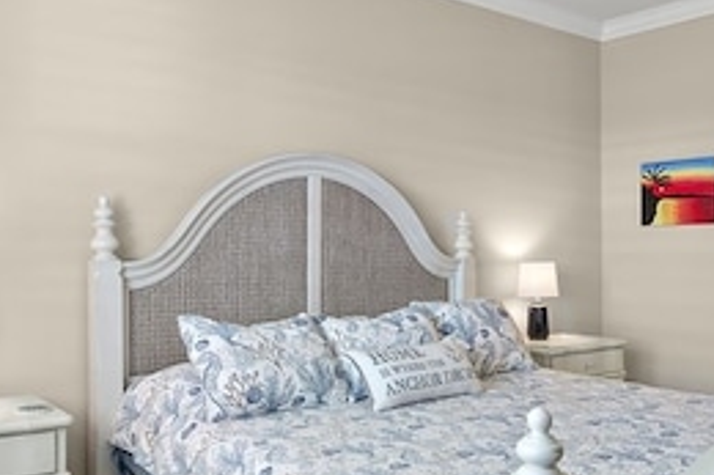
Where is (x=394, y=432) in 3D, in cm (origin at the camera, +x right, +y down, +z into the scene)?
(11, 58, 231)

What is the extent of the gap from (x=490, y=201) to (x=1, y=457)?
9.22ft

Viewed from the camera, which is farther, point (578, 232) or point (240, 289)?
point (578, 232)

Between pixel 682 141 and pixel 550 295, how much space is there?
1297 mm

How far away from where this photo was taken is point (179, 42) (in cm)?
326

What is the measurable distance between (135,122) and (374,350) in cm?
130

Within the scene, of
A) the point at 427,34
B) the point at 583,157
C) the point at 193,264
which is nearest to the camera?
the point at 193,264

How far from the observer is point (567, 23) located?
15.6ft

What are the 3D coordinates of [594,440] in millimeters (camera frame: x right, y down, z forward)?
(675, 577, 2198)

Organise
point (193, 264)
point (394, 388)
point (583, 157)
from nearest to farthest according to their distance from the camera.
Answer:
point (394, 388)
point (193, 264)
point (583, 157)

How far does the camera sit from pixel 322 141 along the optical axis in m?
3.66

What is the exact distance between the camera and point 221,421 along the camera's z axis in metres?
2.45

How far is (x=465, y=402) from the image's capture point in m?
2.73

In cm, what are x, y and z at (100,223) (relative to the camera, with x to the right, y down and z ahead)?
(-95, -5, 295)

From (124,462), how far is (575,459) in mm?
1655

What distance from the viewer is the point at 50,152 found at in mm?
2926

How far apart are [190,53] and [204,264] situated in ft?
2.88

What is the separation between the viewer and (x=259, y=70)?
3.47m

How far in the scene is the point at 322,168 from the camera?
3.53 m

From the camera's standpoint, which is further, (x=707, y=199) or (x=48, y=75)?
(x=707, y=199)

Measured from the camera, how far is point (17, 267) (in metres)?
2.84

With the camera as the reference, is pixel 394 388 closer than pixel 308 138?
Yes

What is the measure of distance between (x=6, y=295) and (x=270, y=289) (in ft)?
3.34
